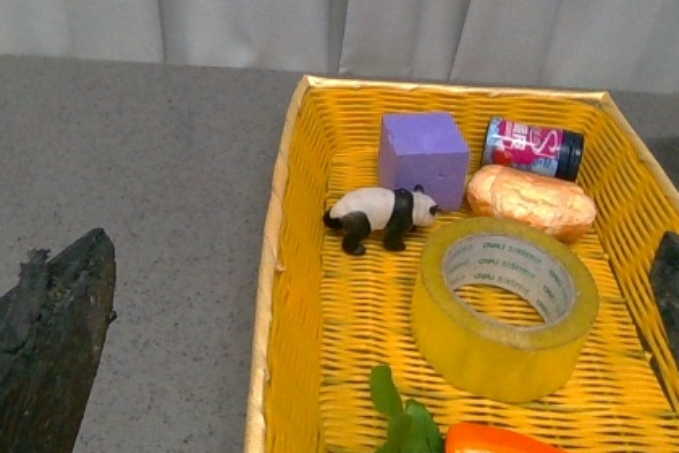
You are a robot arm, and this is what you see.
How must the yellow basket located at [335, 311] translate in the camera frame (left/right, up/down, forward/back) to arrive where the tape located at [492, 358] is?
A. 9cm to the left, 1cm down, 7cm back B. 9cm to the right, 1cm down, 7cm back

B

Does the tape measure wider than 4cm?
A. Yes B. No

A

